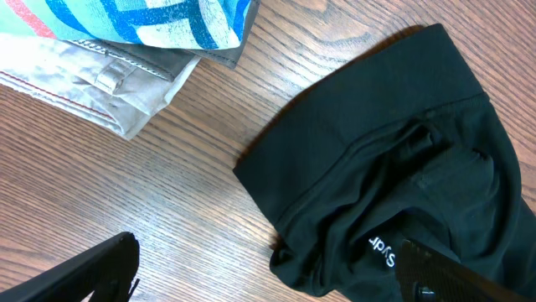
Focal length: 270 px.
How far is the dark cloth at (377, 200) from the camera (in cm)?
20.1
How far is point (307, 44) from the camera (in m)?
0.200
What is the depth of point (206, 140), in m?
0.210
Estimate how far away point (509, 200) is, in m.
0.200
